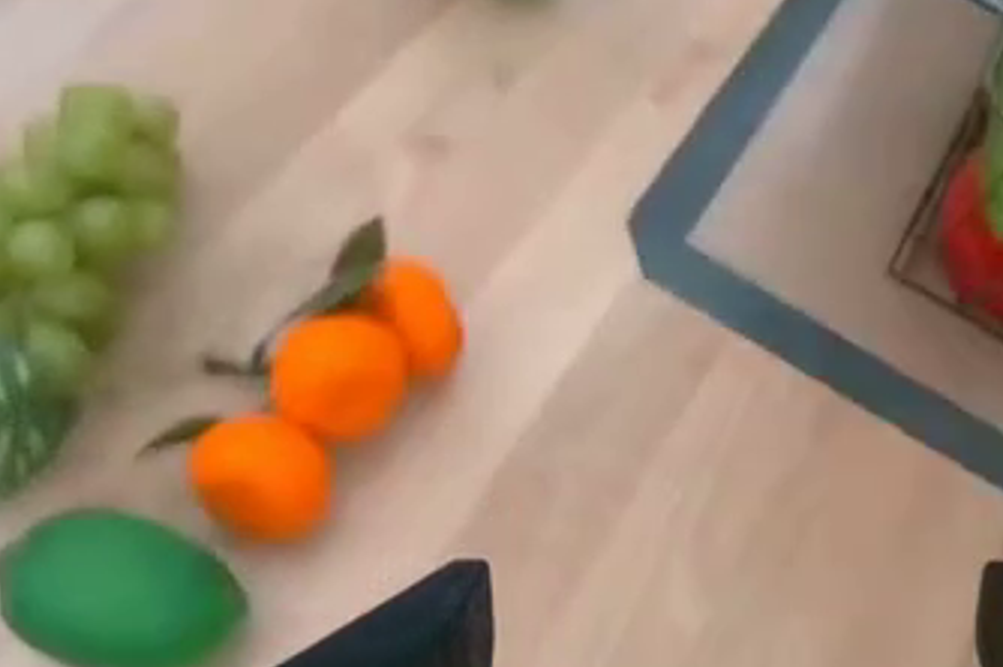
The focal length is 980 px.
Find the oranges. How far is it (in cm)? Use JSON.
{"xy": [325, 389], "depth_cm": 30.6}
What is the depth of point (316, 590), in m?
0.33
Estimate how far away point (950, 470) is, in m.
0.40
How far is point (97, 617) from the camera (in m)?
0.27
